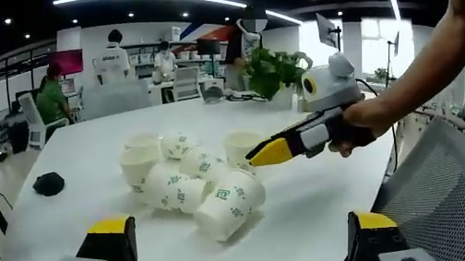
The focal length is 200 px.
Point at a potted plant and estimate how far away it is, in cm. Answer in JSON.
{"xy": [273, 71], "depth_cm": 82.0}
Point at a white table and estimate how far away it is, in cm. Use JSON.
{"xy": [310, 219], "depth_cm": 25.2}
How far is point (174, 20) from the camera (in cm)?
509.5
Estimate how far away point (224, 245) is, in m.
0.215
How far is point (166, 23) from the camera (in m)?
4.933
